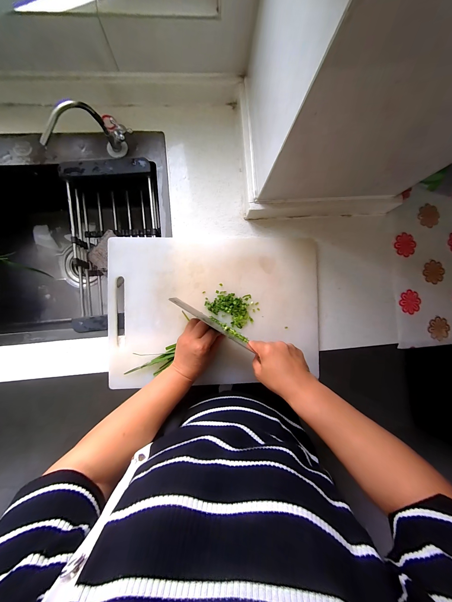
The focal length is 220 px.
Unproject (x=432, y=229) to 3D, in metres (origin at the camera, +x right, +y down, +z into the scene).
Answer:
(0.488, -0.170, 0.530)

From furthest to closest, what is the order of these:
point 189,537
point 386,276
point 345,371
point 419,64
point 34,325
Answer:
point 345,371
point 34,325
point 386,276
point 419,64
point 189,537

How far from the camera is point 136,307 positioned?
454 mm

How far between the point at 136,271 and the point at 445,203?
733 millimetres

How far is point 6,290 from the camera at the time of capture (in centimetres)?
60.8

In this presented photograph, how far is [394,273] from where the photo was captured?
1.734 feet

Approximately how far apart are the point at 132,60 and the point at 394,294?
72.9 centimetres

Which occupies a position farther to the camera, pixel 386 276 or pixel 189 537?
pixel 386 276

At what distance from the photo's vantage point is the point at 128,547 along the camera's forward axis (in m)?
0.164

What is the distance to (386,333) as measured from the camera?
0.530m

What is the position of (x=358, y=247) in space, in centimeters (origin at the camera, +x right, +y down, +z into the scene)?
(31.2, -12.5, 52.5)

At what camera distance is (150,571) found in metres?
0.154

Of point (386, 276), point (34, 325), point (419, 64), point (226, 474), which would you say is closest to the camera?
point (226, 474)

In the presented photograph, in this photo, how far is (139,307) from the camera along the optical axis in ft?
1.493

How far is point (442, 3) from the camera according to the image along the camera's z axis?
0.309 meters

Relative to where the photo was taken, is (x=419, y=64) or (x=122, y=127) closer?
(x=419, y=64)

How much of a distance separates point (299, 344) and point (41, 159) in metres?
0.658

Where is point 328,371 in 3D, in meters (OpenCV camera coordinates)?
(0.651, 0.450, 1.420)

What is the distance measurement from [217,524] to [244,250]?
42.5 cm

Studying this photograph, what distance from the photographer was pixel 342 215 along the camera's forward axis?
515mm

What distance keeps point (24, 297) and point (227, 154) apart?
65.4 cm

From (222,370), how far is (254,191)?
37.7 centimetres

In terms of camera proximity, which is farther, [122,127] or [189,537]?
[122,127]
